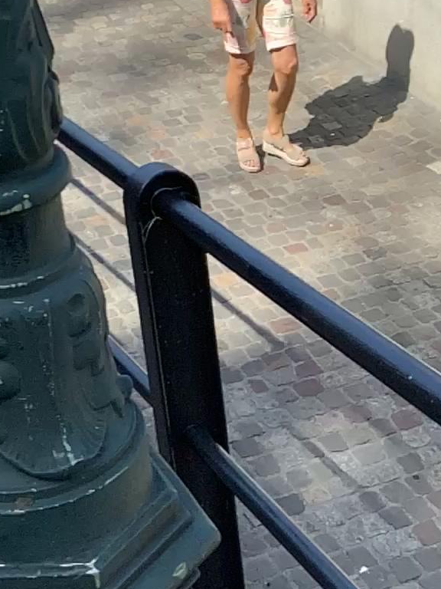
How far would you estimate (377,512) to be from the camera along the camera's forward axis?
3864 mm

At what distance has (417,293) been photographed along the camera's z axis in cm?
496

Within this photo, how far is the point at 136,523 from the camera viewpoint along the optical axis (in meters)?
0.95

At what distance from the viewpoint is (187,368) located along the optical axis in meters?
1.50

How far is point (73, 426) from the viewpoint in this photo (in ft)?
2.92

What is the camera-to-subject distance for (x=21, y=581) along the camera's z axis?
0.92 meters

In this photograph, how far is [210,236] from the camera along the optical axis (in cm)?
134
